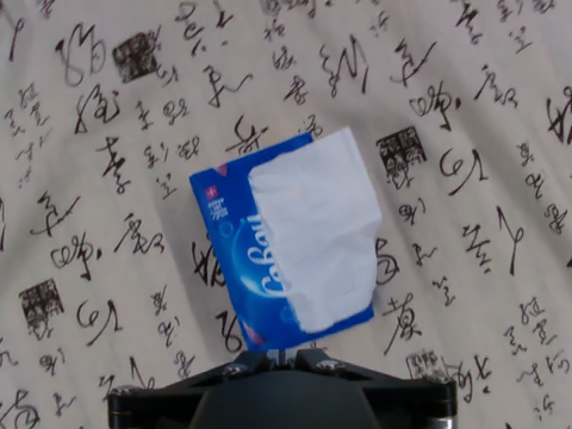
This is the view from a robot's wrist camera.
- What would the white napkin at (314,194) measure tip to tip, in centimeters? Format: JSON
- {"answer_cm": 11.9}
